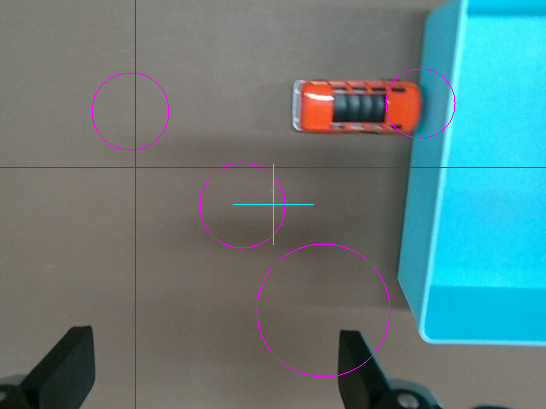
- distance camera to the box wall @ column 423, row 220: 41.3cm
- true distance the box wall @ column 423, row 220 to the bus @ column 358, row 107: 12.7cm
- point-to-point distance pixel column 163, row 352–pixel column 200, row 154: 25.6cm
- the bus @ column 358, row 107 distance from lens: 38.9cm
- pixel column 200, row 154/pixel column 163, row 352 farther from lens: pixel column 163, row 352
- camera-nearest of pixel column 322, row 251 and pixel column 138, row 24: pixel column 138, row 24
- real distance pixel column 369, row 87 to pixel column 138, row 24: 24.1cm
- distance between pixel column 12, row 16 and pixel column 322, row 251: 41.9cm
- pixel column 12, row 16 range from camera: 40.7cm
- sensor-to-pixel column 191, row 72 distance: 42.9cm
